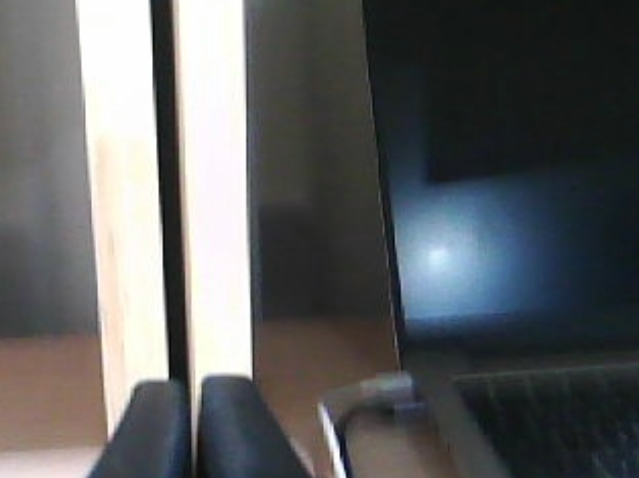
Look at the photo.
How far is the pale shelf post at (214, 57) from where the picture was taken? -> roughly 26 centimetres
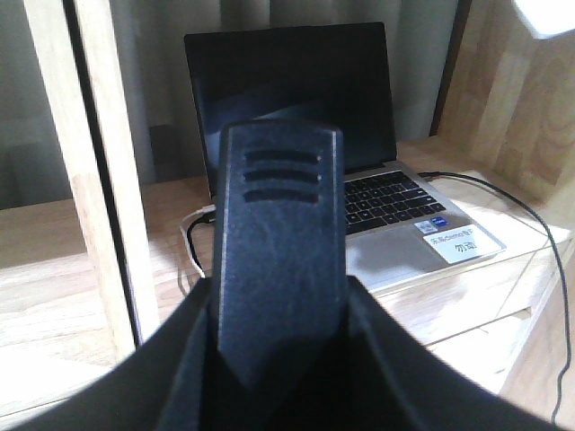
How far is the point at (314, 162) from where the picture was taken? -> roughly 10 centimetres
